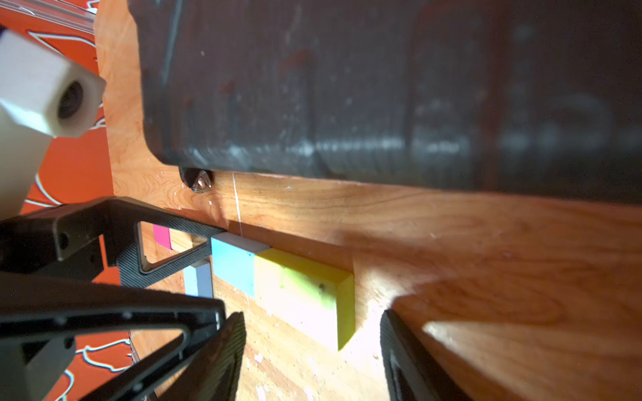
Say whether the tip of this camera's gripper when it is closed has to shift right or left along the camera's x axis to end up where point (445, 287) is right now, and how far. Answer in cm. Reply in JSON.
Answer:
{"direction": "right", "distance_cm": 4.7}

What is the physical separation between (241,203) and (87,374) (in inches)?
29.85

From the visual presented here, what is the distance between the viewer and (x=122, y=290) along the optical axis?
81mm

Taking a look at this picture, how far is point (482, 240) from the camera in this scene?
73 millimetres

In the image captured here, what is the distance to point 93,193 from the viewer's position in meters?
0.548

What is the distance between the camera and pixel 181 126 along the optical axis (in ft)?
0.263

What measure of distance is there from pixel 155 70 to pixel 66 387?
2.715 ft

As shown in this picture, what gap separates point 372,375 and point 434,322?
1.71 inches

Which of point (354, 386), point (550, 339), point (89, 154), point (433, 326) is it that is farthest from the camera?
point (89, 154)

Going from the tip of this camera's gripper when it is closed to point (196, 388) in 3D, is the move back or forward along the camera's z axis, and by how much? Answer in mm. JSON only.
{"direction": "back", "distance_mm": 36}

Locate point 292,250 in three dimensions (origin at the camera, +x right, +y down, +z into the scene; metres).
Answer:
(-0.013, 0.030, 0.135)

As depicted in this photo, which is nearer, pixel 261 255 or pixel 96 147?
pixel 261 255

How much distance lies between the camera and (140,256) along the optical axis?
6.50 inches

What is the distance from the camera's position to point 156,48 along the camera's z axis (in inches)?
3.58

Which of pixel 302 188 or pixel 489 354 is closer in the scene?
pixel 489 354

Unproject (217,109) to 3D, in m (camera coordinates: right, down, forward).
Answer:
(-0.027, -0.023, 0.063)

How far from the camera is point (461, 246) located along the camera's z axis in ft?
0.252

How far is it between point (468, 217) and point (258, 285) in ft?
0.366

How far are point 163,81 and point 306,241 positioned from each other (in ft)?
0.307

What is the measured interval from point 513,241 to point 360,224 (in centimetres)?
5.2

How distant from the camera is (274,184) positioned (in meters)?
0.140

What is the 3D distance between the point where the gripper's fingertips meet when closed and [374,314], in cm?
2.7

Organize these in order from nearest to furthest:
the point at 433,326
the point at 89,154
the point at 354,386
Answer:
the point at 433,326, the point at 354,386, the point at 89,154

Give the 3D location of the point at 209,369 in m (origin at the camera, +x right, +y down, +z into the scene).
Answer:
(-0.031, 0.047, 0.065)

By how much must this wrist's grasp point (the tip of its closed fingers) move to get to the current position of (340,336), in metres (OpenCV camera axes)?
(0.011, 0.007, 0.004)

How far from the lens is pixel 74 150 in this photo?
0.521 metres

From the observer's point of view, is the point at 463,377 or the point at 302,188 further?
the point at 302,188
